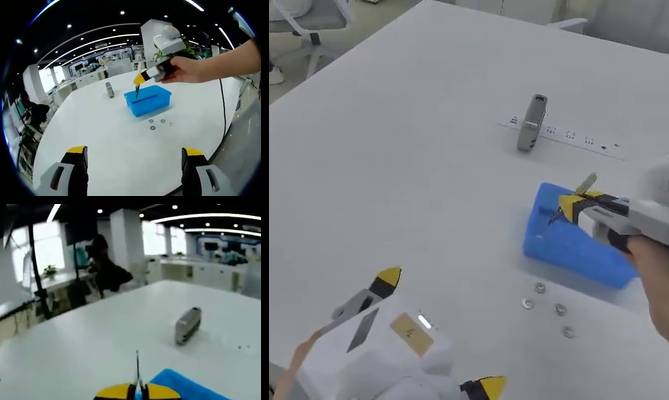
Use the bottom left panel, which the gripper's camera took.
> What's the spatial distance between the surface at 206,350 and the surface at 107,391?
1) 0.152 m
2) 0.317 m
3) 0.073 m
2
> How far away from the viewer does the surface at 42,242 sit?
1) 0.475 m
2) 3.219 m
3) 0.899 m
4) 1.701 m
2
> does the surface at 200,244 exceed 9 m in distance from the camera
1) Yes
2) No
2
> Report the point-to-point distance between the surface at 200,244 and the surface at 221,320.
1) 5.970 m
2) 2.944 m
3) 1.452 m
1
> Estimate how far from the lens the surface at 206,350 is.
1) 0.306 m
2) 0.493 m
1
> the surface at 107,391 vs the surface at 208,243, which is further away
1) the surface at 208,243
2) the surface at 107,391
1
